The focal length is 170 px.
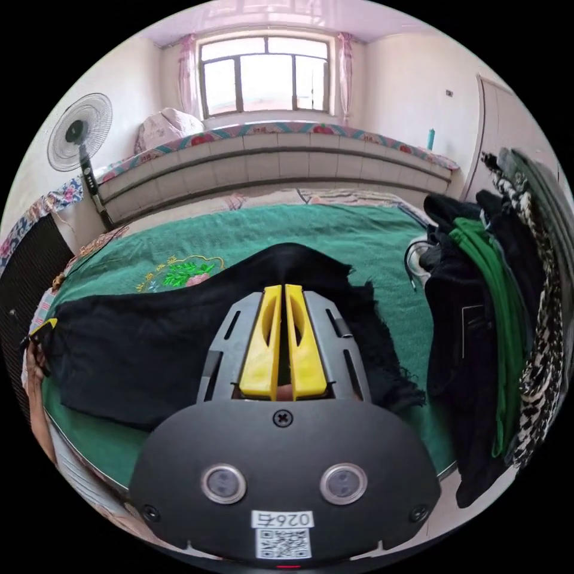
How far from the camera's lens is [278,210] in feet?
4.257

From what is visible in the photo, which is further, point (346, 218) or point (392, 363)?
point (346, 218)

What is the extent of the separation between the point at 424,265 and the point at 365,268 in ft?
1.110

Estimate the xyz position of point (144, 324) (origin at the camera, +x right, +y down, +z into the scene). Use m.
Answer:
(-0.713, 0.162, 0.655)

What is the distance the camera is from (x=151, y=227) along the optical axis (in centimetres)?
140.4

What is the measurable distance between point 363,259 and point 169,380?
119.3 centimetres

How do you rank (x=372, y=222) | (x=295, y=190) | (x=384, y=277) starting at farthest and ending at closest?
1. (x=295, y=190)
2. (x=372, y=222)
3. (x=384, y=277)

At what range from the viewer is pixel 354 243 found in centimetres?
106.5

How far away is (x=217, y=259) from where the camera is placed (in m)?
0.990

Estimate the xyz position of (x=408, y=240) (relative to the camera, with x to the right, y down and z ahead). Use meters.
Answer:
(0.981, -0.415, 1.094)

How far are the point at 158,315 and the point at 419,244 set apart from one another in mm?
1549

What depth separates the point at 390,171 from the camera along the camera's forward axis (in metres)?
2.880

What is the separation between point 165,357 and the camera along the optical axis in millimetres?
584

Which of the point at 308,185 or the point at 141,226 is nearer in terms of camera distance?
the point at 141,226

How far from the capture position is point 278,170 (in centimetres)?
266.5

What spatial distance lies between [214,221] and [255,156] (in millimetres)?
2138

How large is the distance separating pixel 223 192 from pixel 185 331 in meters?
3.017

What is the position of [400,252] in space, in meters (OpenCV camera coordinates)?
(0.814, -0.283, 1.007)

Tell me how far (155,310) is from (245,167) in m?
2.954

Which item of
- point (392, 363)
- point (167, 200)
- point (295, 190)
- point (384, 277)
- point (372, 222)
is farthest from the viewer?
point (167, 200)

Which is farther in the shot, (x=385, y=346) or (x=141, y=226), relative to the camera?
(x=141, y=226)

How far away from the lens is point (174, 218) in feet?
4.847

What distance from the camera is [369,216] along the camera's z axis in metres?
1.280
